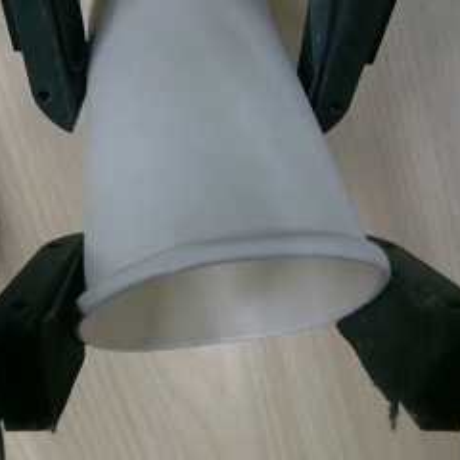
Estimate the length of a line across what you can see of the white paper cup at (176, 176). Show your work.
Physical size ≈ 4.4 cm
Opposite edges: (87, 176), (340, 176)
Size in the image = 340 − 87 = 253 px
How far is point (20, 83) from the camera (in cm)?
18.0
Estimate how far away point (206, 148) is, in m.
0.06
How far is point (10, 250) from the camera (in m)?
0.20
